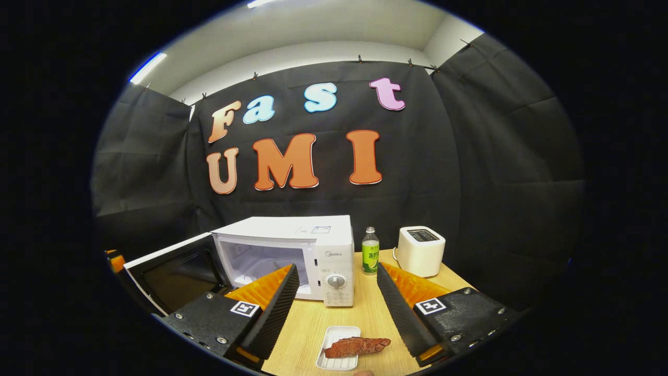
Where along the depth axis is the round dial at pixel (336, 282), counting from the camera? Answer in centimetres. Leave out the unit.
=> 32.8
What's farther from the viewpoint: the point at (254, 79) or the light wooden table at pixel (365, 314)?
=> point at (254, 79)
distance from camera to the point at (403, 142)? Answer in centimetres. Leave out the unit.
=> 78.2
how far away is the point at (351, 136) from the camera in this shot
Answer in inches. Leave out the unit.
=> 31.3
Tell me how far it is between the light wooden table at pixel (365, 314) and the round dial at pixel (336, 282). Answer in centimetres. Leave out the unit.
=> 15.0
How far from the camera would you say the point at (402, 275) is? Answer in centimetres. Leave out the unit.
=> 11.6
